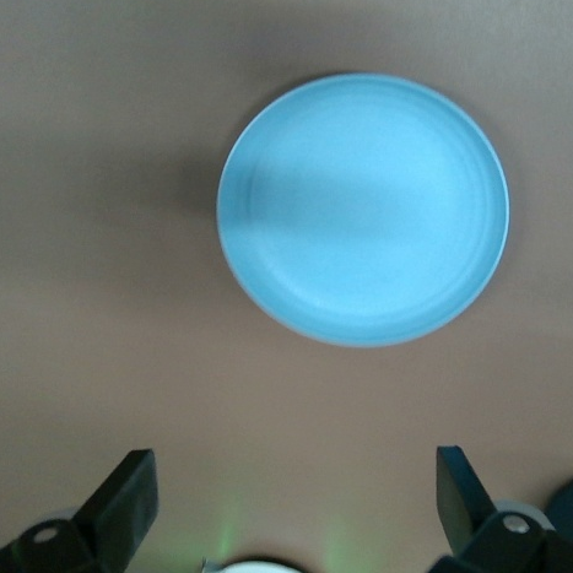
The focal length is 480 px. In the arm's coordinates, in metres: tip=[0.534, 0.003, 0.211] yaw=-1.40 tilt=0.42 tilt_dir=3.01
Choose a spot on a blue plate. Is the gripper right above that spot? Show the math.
Blue plate: at (363, 199)
Spot straight below the gripper: (349, 219)
Gap right in the picture ≈ 0.010 m
Gap up in the picture ≈ 0.016 m
Picture right, in the arm's axes = (cos(yaw), sin(yaw)) = (cos(-1.40), sin(-1.40)) = (0.170, -0.985)
Picture up, in the arm's axes = (-sin(yaw), cos(yaw)) = (0.985, 0.170)
Move = gap right × picture right + gap up × picture up = 0.010 × (0.170, -0.985) + 0.016 × (0.985, 0.170) = (0.017, -0.007) m
New position = tip + move = (0.534, 0.003) + (0.017, -0.007) = (0.551, -0.004) m
Distance to move = √(0.017² + (-0.007)²) = 0.018 m
Lined up (within 0.02 m)? 0.018 < 0.02, so yes
